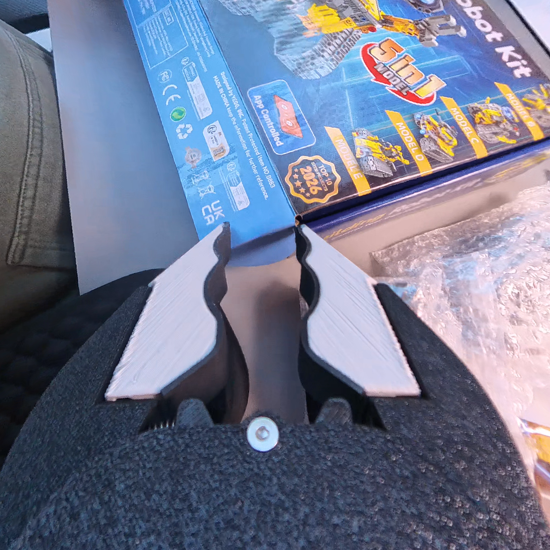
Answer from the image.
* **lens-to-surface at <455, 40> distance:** 19.0 centimeters
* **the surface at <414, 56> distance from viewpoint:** 18.3 centimeters
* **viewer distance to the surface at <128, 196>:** 21.3 centimeters
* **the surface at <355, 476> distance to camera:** 5.0 centimeters
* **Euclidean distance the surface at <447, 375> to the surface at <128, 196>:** 23.1 centimeters
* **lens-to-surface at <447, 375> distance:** 7.0 centimeters
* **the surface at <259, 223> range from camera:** 14.8 centimeters
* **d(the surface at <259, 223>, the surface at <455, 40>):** 19.9 centimeters
